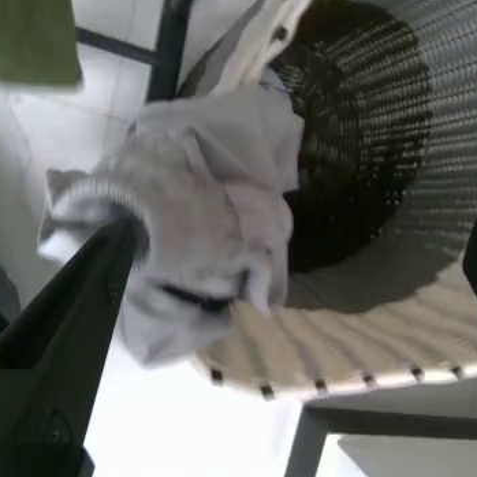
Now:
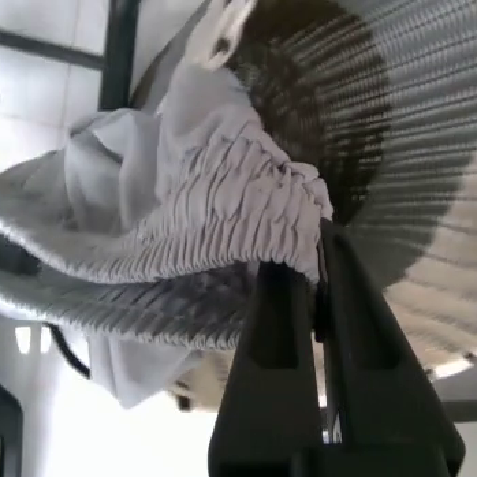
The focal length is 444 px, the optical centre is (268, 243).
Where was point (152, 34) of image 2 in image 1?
[201, 33]
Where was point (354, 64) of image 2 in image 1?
[398, 71]
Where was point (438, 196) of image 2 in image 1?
[476, 203]
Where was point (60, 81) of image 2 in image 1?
[112, 72]
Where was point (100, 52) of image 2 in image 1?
[152, 47]
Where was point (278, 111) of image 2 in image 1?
[318, 113]
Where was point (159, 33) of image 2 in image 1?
[208, 32]
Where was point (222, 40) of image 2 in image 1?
[281, 29]
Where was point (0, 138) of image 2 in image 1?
[54, 124]
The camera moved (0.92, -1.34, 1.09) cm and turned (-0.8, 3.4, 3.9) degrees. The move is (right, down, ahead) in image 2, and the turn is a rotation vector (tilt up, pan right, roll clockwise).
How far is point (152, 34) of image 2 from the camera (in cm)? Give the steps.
Match in image 1: (201, 33)
Lens distortion: small
Corrected for the turn = (201, 33) rotated by (0.8, -3.4, -3.9) degrees = (159, 29)
Parallax in x = 159 - 152 = 7 px, too small to triangulate
Depth ≈ 60.6 cm
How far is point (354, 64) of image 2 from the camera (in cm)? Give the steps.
Match in image 1: (398, 71)
Lens distortion: small
Corrected for the turn = (398, 71) rotated by (0.8, -3.4, -3.9) degrees = (358, 59)
Parallax in y = 59 - 64 = -5 px, too small to triangulate
Depth ≈ 63.5 cm
